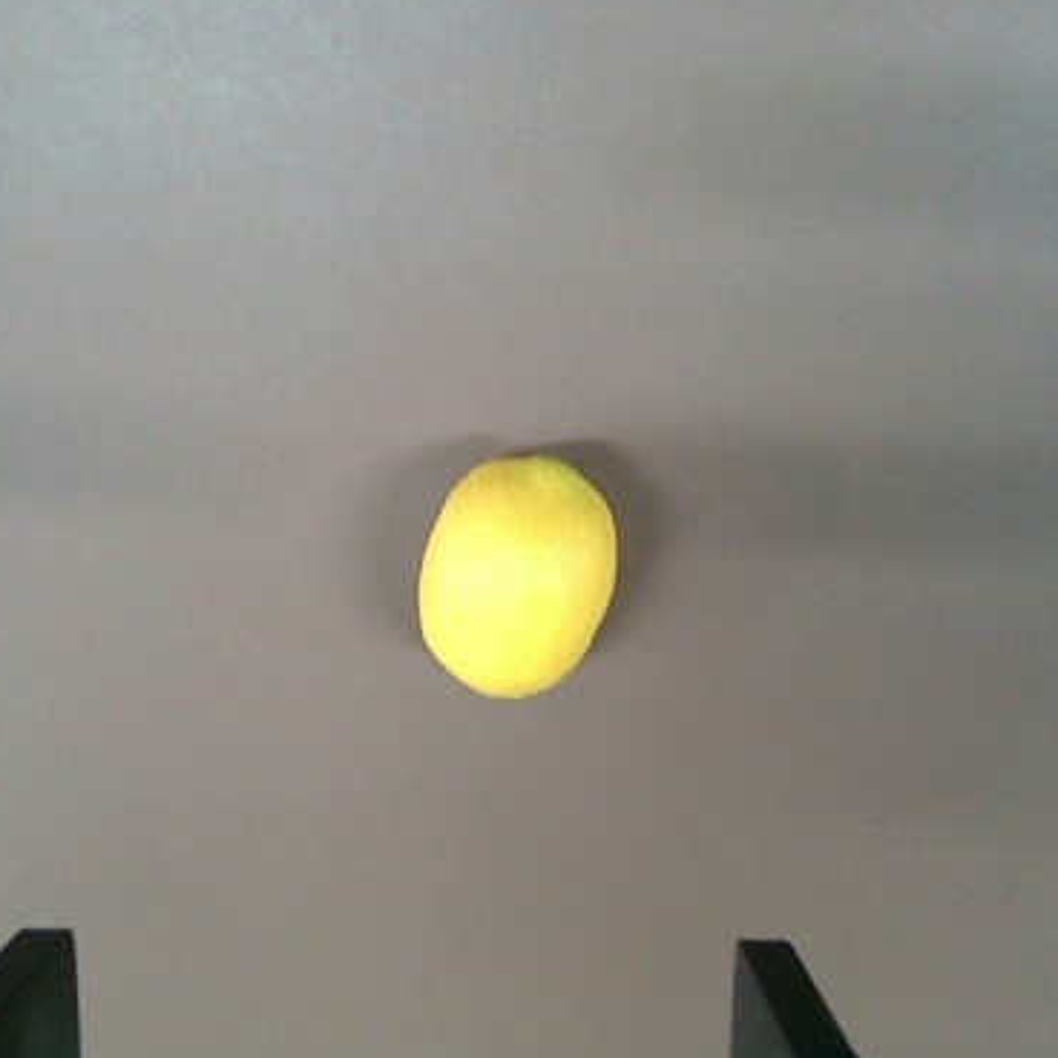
What gripper opening do I need for the lemon seen at x=518, y=576, in inches?
Answer:
2.5 inches
For this image, determine the depth of the lemon seen at x=518, y=576. Give it in inches.
Answer:
13.5 inches
